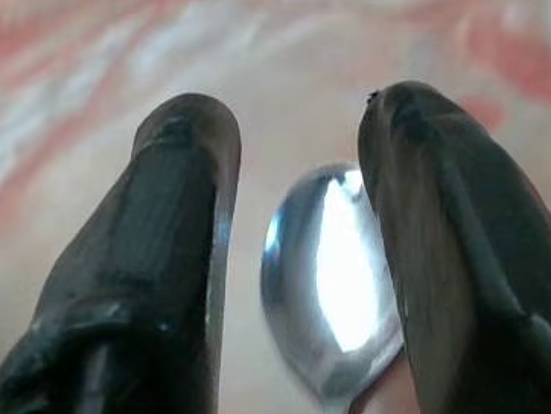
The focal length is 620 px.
the spot at <117, 49> vs the spot at <437, 113> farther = the spot at <117, 49>
the spot at <215, 81> vs the spot at <41, 20> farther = the spot at <41, 20>
the spot at <44, 52> vs the spot at <493, 95> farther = the spot at <44, 52>
the spot at <145, 46> depth from viewpoint = 287 mm
